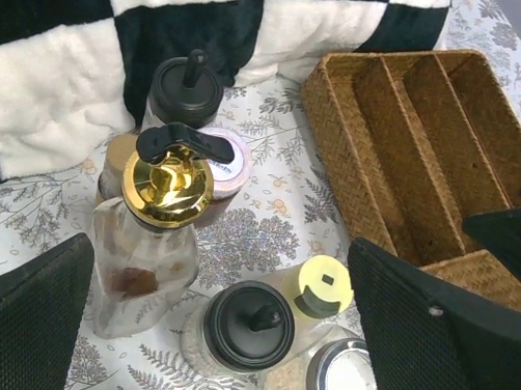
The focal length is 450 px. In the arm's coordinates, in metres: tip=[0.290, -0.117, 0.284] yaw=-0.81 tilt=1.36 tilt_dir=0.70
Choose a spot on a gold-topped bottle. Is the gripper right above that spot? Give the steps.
Gold-topped bottle: pixel (142, 233)
Spot straight below the gripper: (140, 349)
Gap right in the image ≈ -0.024 m
Gap up in the image ≈ 0.016 m
Image right, in the arm's axes = (cos(yaw), sin(yaw)) = (cos(-0.81), sin(-0.81)) = (0.689, -0.724)
Image up, in the arm's axes = (-sin(yaw), cos(yaw)) = (0.724, 0.689)
Move = gap right × image right + gap up × image up = -0.024 × (0.689, -0.724) + 0.016 × (0.724, 0.689) = (-0.005, 0.028) m
New position = tip + move = (0.290, -0.117) + (-0.005, 0.028) = (0.285, -0.089) m
Length of the move = √((-0.005)² + 0.028²) = 0.028 m
Lined up (within 0.02 m)? 0.028 ≥ 0.02, so no
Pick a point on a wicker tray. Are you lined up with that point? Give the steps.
Wicker tray: pixel (383, 133)
Spot straight below the gripper: (140, 349)
Gap right in the image ≈ 0.261 m
Gap up in the image ≈ 0.248 m
Image right, in the arm's axes = (cos(yaw), sin(yaw)) = (cos(-0.81), sin(-0.81)) = (0.689, -0.724)
Image up, in the arm's axes = (-sin(yaw), cos(yaw)) = (0.724, 0.689)
Move = gap right × image right + gap up × image up = 0.261 × (0.689, -0.724) + 0.248 × (0.724, 0.689) = (0.359, -0.018) m
New position = tip + move = (0.290, -0.117) + (0.359, -0.018) = (0.649, -0.135) m
Length of the move = √(0.359² + (-0.018)²) = 0.359 m
Lined up (within 0.02 m)? 0.359 ≥ 0.02, so no
